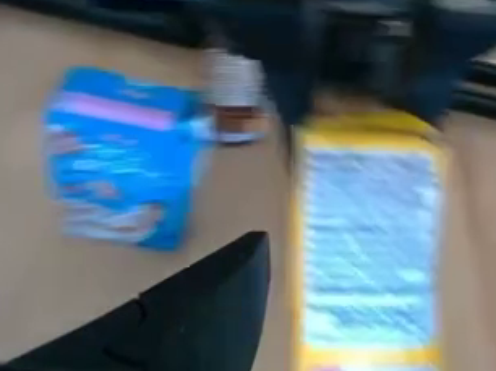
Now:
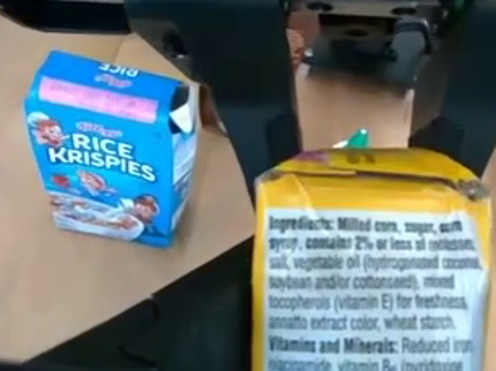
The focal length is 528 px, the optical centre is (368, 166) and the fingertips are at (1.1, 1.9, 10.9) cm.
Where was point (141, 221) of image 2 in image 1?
[148, 225]
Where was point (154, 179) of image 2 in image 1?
[164, 185]
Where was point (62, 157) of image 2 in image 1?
[77, 167]
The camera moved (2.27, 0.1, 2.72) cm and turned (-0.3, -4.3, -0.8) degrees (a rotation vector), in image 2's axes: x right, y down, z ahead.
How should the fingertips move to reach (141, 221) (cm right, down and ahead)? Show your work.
Same point in image 1: (148, 225)
Lens distortion: small
Corrected for the turn = (148, 225) rotated by (0.3, 4.3, 0.8) degrees = (193, 218)
Disparity in x = 193 - 141 = 52 px
Pixels from centre = 193 - 368 = -175 px
Depth = (focal length · move right - pixels from centre · move ahead) / disparity = (528 · 2.27 - (-175) · 2.72) / 52 = (1198.56 - (-476)) / 52 = 1674.56 / 52 = 32.2 cm
Right of the camera = (x - centre x) · depth / focal length = (141 - 368) · 32.2 / 528 = -13.8 cm
Down from the camera = (y - centre y) · depth / focal length = (221 - 166) · 32.2 / 528 = 3.4 cm
Offset = (right, down, depth) - fingertips = (-13.8, 3.4, 32.2) - (1.1, 1.9, 10.9) = (-14.9, 1.5, 21.3) cm
Between the fingers? no
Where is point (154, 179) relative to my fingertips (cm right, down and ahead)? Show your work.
Same point in image 1: (164, 185)
Lens distortion: small
Corrected for the turn = (164, 185) rotated by (0.3, 4.3, 0.8) degrees = (208, 179)
Disparity in x = 208 - 154 = 54 px
Pixels from centre = 208 - 368 = -160 px
Depth = (focal length · move right - pixels from centre · move ahead) / disparity = (528 · 2.27 - (-160) · 2.72) / 54 = (1198.56 - (-435.2)) / 54 = 1633.76 / 54 = 30.3 cm
Right of the camera = (x - centre x) · depth / focal length = (154 - 368) · 30.3 / 528 = -12.3 cm
Down from the camera = (y - centre y) · depth / focal length = (179 - 166) · 30.3 / 528 = 0.7 cm
Offset = (right, down, depth) - fingertips = (-12.3, 0.7, 30.3) - (1.1, 1.9, 10.9) = (-13.4, -1.2, 19.4) cm
Between the fingers? no
